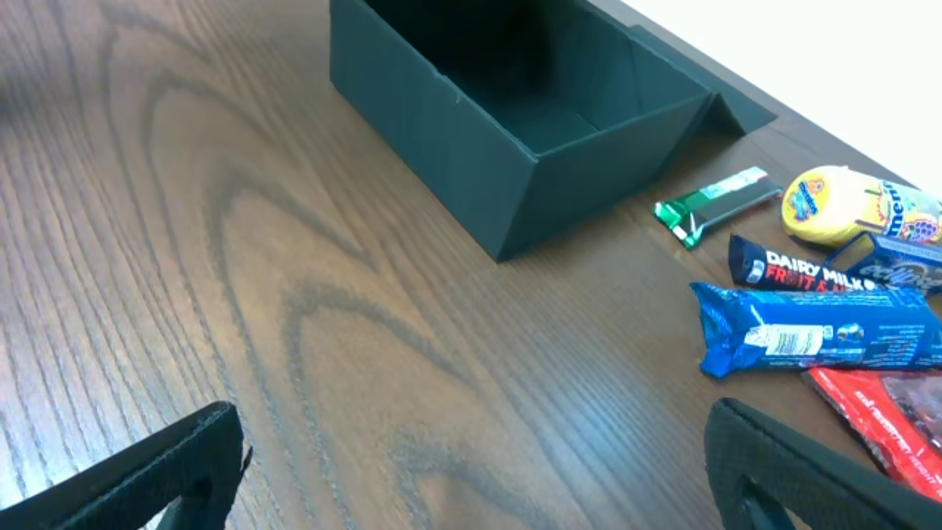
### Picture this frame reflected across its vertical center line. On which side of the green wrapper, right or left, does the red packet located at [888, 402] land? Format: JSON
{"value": "left"}

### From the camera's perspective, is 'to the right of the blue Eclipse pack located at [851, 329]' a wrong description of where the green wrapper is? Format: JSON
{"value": "yes"}

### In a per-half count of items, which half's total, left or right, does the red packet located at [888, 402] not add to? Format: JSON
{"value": "left"}

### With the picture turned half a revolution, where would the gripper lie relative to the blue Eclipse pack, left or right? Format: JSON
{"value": "right"}

